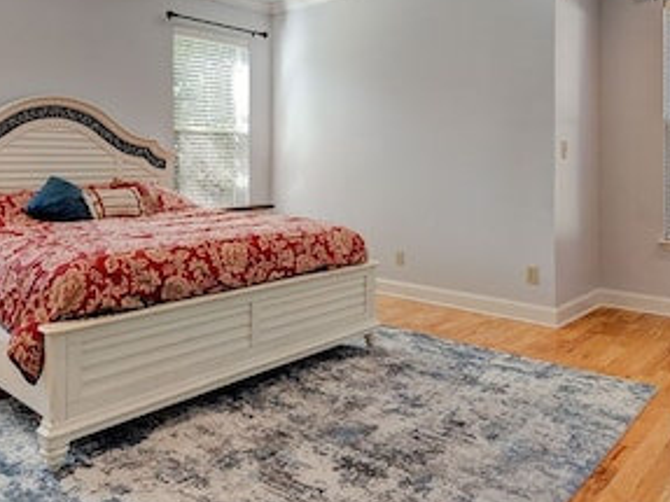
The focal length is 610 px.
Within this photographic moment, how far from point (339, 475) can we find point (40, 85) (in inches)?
131

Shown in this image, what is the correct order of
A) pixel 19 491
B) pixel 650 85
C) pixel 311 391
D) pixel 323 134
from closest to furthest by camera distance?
1. pixel 19 491
2. pixel 311 391
3. pixel 650 85
4. pixel 323 134

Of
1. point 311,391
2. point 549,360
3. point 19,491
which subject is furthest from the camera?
point 549,360

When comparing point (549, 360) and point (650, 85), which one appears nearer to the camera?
point (549, 360)

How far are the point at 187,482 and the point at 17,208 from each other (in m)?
2.24

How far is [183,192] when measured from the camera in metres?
5.18

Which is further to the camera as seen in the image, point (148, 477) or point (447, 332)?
point (447, 332)

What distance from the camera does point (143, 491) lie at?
2.15 m

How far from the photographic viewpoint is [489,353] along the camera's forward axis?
3.66 m

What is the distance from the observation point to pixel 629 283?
15.5 feet

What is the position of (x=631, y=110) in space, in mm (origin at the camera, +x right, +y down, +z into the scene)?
(2131, -1048, 4524)

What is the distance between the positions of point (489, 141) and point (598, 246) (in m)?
1.21

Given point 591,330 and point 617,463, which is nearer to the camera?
point 617,463

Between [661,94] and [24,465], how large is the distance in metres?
4.42

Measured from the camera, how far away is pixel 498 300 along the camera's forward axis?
4469mm

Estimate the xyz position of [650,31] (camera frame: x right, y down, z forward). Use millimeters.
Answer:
(2226, -1587, 4364)

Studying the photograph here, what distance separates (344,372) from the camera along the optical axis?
330cm

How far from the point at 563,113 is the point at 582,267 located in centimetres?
113

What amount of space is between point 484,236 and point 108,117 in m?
2.88

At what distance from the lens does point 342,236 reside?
3472 mm

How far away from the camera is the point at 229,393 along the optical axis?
298 centimetres

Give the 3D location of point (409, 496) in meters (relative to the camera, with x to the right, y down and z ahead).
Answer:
(0.23, 0.79, 2.21)

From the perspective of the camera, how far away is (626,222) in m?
4.66
